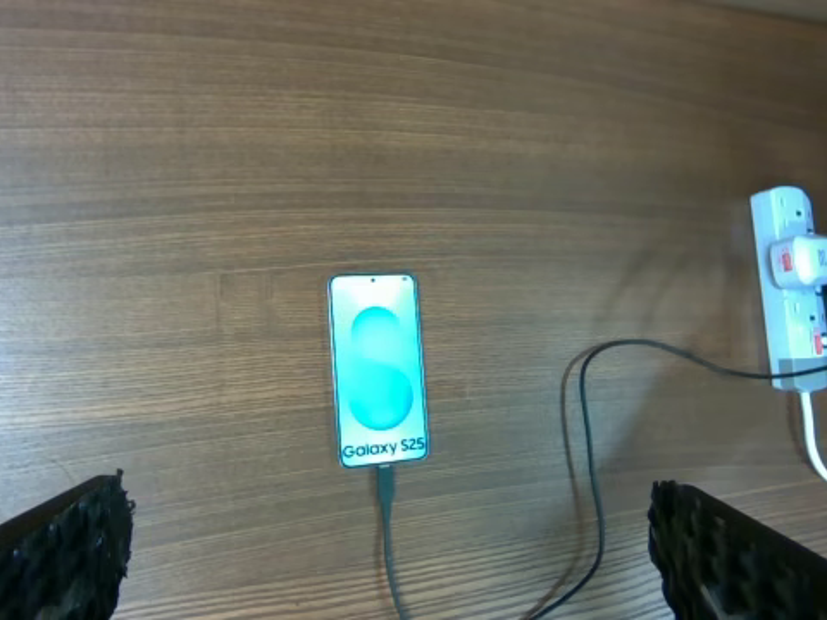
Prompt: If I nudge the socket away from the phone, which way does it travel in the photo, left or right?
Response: right

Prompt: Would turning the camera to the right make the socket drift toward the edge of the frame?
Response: no

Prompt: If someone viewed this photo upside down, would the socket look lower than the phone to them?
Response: yes

